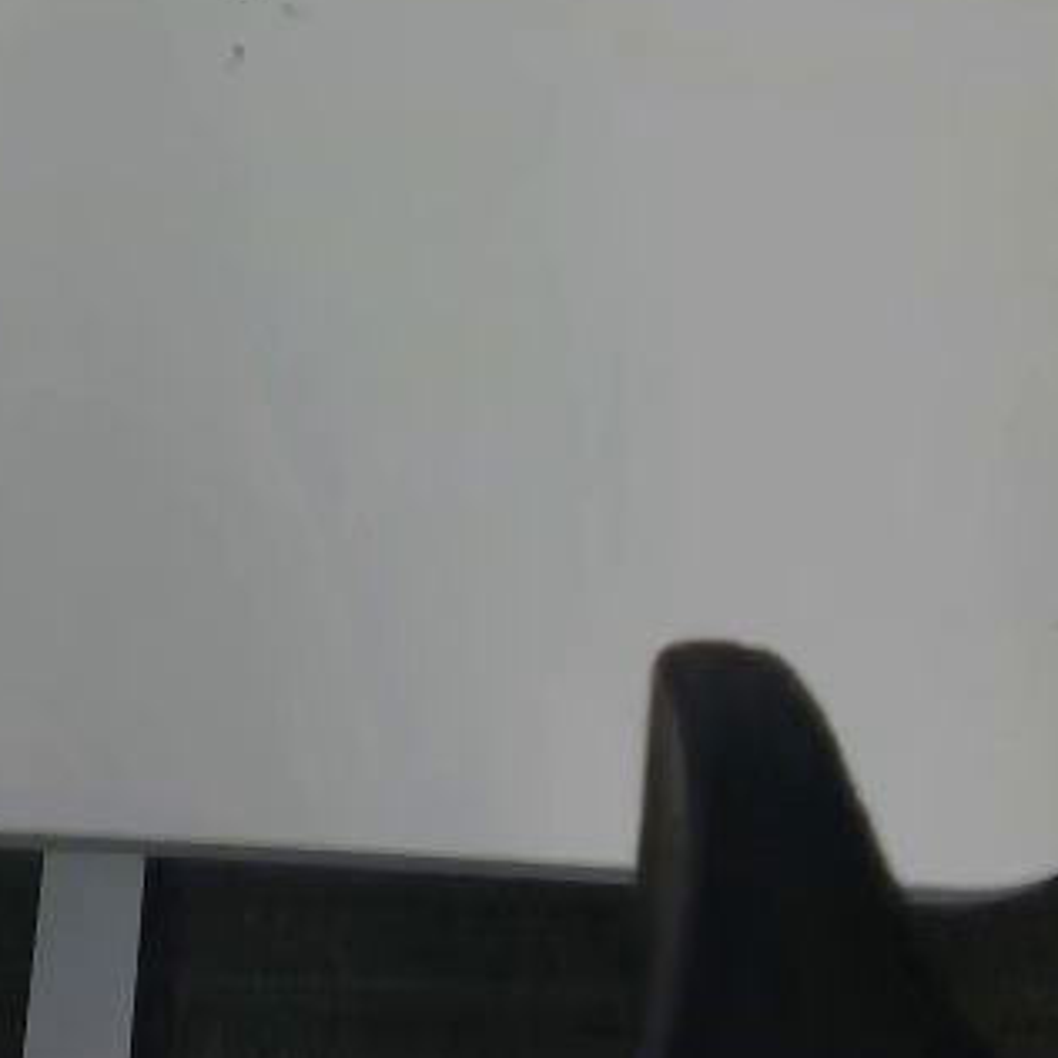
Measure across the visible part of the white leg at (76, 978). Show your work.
Physical size ≈ 5.9 cm
Edges: (30, 974), (133, 983)
Size in pixels = √((133 − 30)² + (983 − 974)²) = 103 px
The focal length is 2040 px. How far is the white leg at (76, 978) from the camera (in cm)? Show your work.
Depth = focal length × physical size / size in pixels = 2040 × 5.9 / 103 = 116.9 cm
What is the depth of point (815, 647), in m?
0.484
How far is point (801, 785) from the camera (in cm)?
10.7
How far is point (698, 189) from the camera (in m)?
0.538
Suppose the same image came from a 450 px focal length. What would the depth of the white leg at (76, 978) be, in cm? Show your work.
Depth = focal length × physical size / size in pixels = 450 × 5.9 / 103 = 25.8 cm
